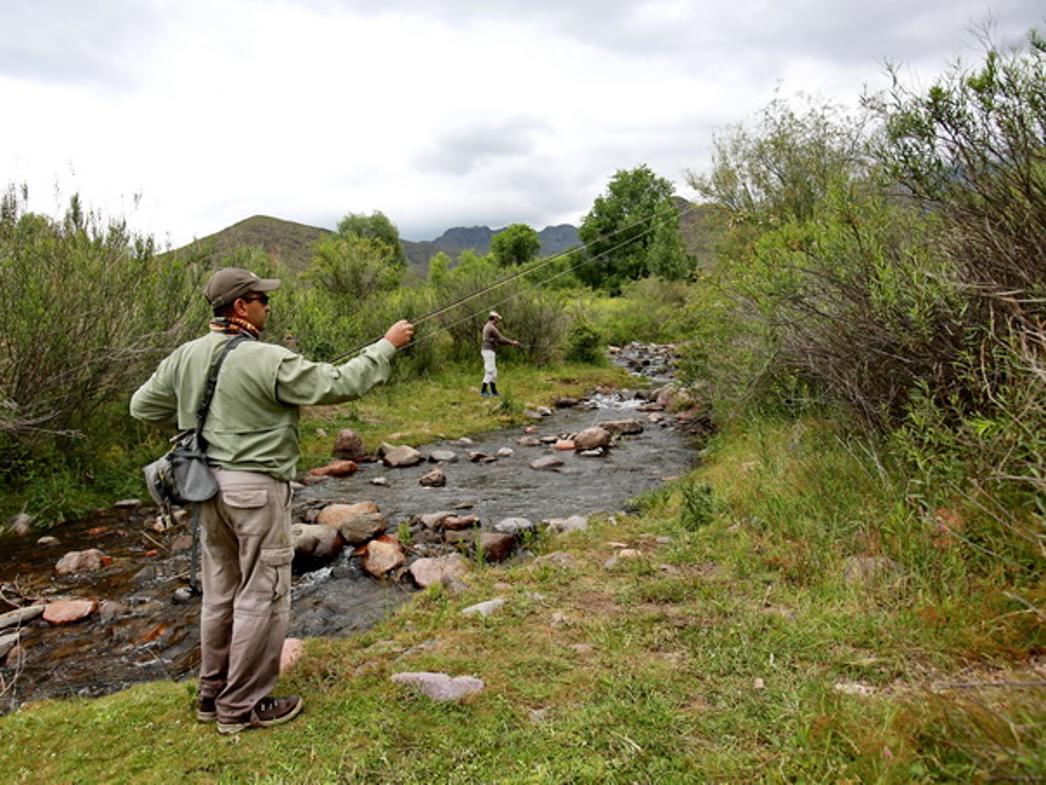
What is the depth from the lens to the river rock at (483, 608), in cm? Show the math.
Opposite edges: (463, 613), (505, 602)
Physical size across the line of sight ≈ 31.4 cm
Size in pixels = sqrt((505 - 463)^2 + (613 - 602)^2) = 43 px
Focal length ≈ 650 px
Distance = focal length * physical size / size in pixels = 650 * 31.4 / 43 = 474.7 cm
